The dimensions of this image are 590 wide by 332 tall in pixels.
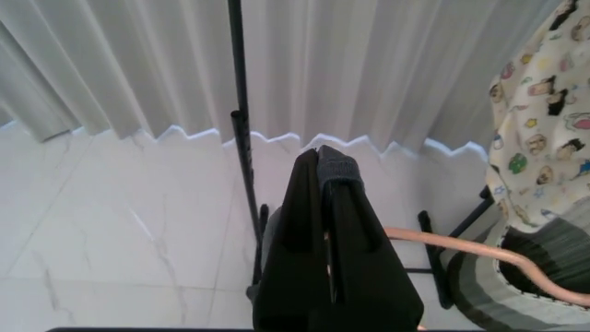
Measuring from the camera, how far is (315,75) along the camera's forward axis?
1275 mm

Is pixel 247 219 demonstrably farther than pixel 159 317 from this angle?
Yes

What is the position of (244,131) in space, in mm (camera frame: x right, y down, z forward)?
(-111, -85, 690)

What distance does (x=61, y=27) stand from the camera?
1094mm

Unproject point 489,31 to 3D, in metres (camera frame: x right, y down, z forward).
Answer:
(0.706, -0.490, 1.054)

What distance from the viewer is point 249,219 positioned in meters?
1.31

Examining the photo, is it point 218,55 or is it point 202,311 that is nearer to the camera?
point 202,311

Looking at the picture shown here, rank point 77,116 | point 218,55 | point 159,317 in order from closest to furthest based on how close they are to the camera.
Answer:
point 159,317 < point 218,55 < point 77,116

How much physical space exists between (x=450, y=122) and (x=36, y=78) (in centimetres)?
190.4

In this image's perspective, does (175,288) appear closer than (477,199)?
Yes

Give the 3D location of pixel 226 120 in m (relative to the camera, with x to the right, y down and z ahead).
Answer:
(-0.332, -0.239, 1.492)

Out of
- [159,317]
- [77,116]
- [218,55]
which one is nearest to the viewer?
[159,317]

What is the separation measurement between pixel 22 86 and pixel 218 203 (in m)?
1.03

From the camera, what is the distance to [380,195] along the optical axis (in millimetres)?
1414

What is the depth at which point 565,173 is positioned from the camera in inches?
22.58

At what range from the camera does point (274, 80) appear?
1.31 m

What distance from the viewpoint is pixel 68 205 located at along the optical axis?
4.298 feet

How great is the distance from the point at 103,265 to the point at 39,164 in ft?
2.27

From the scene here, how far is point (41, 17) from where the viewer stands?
1055 mm

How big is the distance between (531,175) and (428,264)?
2.170ft

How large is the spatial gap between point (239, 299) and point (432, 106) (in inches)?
44.97

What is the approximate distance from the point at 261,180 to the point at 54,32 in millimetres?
994

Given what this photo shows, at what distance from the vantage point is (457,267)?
1063 millimetres
